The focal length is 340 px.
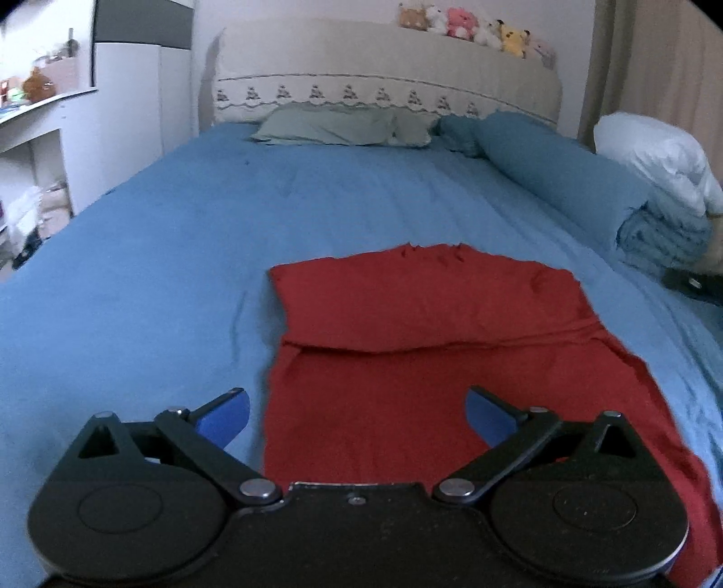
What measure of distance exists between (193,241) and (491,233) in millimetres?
500

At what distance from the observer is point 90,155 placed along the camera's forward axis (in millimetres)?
682

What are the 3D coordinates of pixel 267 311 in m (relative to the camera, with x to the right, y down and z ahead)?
(-0.098, 0.007, 0.344)

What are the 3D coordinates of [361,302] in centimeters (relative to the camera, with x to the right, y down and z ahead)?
(-0.1, -0.3, 35.9)

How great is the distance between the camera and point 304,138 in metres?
1.052

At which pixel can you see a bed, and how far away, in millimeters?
(190, 272), 390 millimeters

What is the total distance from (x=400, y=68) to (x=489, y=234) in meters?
1.227

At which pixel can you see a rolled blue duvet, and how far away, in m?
(556, 172), 0.718 m

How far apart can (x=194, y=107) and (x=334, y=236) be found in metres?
1.510

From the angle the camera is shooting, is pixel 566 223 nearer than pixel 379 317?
No

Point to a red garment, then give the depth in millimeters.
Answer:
(407,344), 313 millimeters

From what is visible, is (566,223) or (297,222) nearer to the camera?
(297,222)

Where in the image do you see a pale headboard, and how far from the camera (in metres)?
(389, 86), 1.351 metres

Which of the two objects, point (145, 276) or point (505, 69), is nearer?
point (145, 276)

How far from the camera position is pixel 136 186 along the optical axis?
63.3 centimetres

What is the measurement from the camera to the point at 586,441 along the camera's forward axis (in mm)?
69

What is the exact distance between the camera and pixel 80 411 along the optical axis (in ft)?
0.659

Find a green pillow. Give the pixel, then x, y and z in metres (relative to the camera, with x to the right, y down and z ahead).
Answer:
(335,129), at (-0.094, -0.615, 1.080)

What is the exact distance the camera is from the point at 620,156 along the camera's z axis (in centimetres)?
61.3

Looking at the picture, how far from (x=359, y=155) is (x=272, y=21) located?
1010mm

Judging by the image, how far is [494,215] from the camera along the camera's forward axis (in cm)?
65.5

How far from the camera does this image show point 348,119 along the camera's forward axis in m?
1.106
